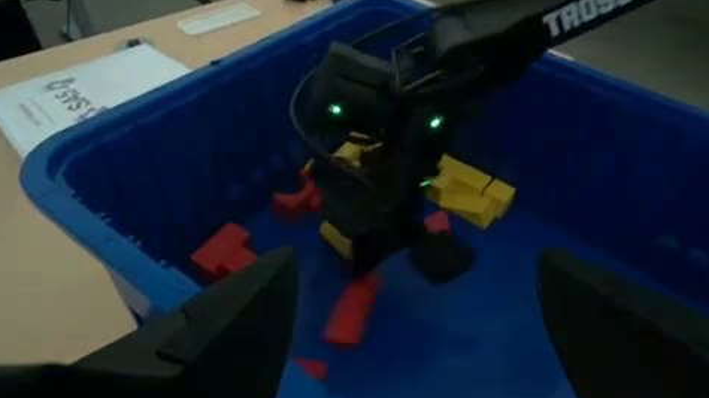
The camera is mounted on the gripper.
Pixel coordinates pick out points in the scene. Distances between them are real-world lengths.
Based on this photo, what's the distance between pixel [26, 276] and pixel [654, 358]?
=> about 25.6 inches
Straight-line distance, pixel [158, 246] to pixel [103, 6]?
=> about 113.1 inches
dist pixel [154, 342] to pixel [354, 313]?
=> about 16.5 inches
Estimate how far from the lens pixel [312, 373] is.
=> about 17.8 inches
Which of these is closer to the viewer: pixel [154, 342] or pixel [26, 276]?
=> pixel [154, 342]
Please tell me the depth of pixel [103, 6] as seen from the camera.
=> about 109.8 inches
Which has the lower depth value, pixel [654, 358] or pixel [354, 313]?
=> pixel [654, 358]
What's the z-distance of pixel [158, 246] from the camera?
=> about 18.4 inches
